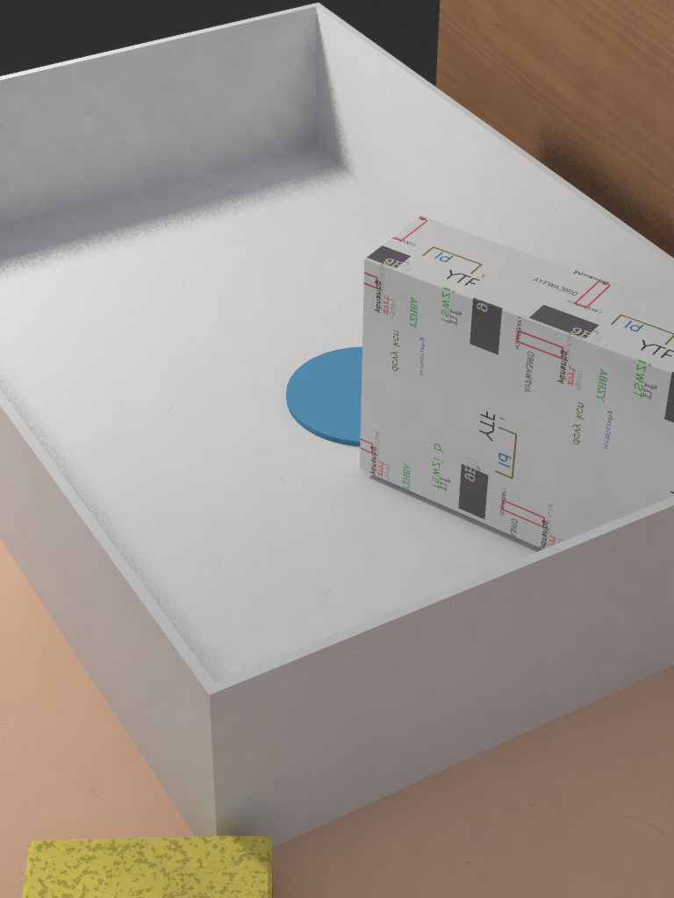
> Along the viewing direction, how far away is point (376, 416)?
approximately 39.5 inches
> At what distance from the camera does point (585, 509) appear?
approximately 37.2 inches
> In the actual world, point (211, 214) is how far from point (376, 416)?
approximately 13.3 inches
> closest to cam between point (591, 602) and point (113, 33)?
point (591, 602)
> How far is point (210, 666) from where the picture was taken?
approximately 35.9 inches
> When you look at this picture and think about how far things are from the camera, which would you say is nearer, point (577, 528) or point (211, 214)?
point (577, 528)
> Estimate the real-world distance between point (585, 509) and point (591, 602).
approximately 4.3 inches
